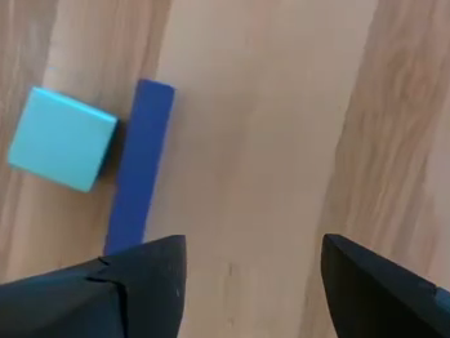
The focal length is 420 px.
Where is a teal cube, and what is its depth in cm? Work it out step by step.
Location: (63, 133)
Opposite edges: (19, 123), (105, 155)
Span in the image = √((105 − 19)² + (155 − 123)²) = 92 px
Real span ≈ 3.1 cm
Depth = focal length × real span / span in the image = 420 × 3.1 / 92 = 14.2 cm
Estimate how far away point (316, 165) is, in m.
0.194
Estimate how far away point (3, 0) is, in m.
0.165
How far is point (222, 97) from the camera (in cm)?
18.3
